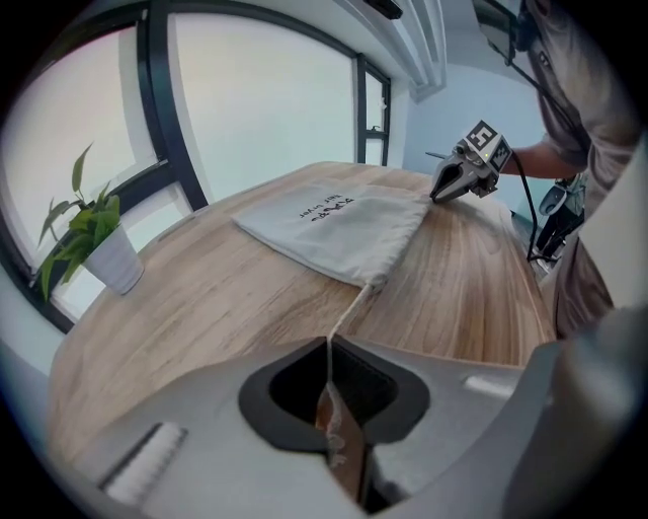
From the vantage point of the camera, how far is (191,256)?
0.648 ft

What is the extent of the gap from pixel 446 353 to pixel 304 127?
1311 mm

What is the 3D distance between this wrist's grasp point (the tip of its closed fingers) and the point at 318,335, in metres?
0.02

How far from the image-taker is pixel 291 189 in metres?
0.37

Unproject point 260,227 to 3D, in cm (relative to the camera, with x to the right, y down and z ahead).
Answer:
(-10.1, -5.3, 22.0)

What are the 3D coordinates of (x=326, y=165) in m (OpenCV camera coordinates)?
(0.000, -0.403, 0.574)

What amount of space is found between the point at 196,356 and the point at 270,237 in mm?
158

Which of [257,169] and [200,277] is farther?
[257,169]

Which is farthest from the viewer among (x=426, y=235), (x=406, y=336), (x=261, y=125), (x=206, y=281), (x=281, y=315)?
(x=261, y=125)

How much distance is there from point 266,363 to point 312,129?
1.36 m

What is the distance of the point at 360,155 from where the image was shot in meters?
1.49

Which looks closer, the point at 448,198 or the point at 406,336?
the point at 406,336

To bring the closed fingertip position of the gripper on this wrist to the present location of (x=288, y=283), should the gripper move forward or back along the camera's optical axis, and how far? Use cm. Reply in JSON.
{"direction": "forward", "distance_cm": 4.0}

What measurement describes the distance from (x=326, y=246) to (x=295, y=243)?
38 millimetres

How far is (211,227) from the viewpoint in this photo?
10.32 inches

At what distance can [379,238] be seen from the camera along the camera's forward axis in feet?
0.59

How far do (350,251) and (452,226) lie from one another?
198 millimetres

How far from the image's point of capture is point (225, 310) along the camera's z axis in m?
0.13

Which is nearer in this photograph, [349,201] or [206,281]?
[206,281]

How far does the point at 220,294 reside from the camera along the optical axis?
14.4 centimetres

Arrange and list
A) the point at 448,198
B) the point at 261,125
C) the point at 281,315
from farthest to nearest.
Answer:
the point at 261,125, the point at 448,198, the point at 281,315

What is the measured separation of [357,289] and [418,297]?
0.06 meters

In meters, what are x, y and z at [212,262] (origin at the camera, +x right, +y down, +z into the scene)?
(-0.159, 0.000, 0.184)

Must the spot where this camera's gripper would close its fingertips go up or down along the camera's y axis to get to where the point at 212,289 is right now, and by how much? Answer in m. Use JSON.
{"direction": "up", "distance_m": 0.022}

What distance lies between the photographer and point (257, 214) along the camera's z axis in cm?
25.5

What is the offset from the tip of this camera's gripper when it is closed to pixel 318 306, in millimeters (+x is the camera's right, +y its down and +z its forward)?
(-15, -15, 20)

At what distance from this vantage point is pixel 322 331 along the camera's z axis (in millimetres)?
120
